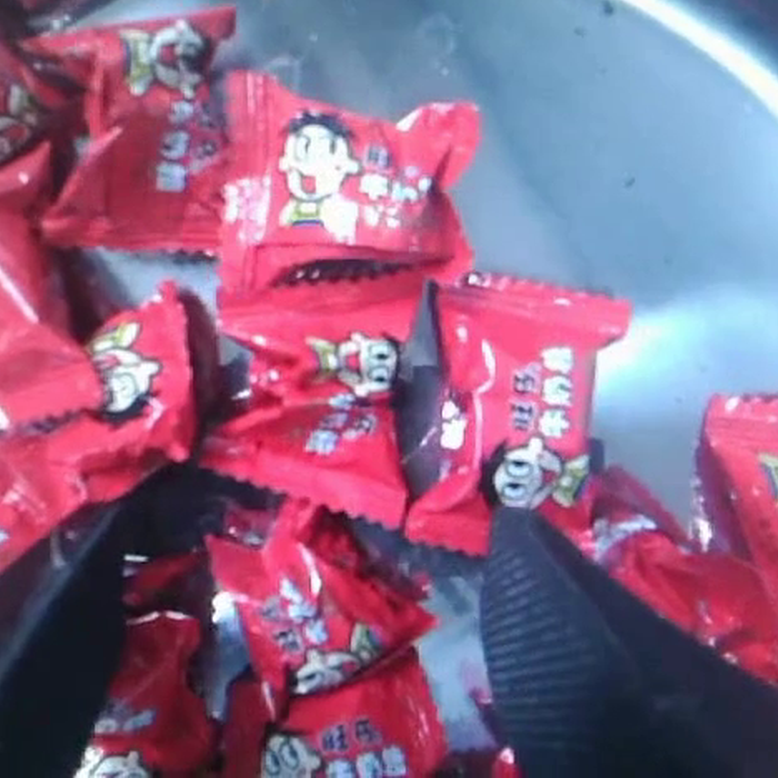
How far do I need to slide sideways to line up with the red candy at [521, 341]? Reply in plain English. -> Measured sideways from the fingers, the position of the red candy at [521, 341] is 0.032 meters right.
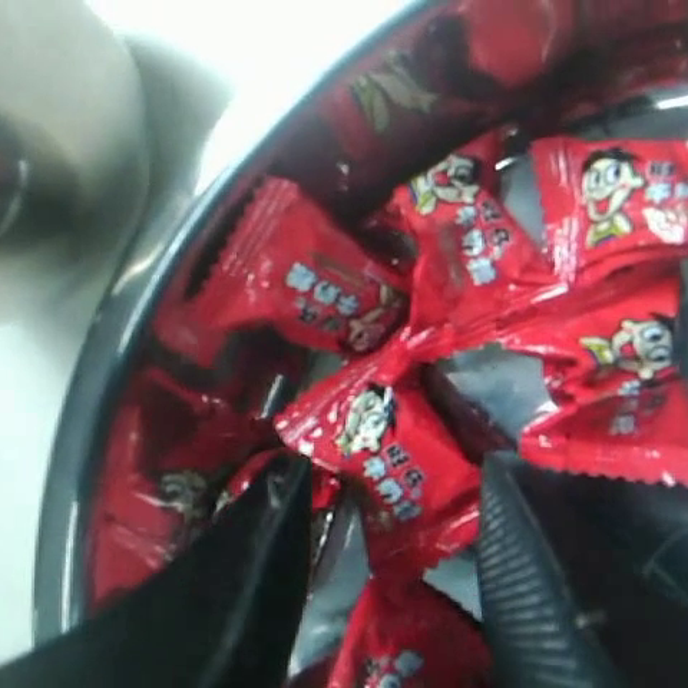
How far do I need to slide sideways to line up with the red candy at [625, 204]? Reply in plain English. -> Measured sideways from the fingers, the position of the red candy at [625, 204] is 0.034 meters right.
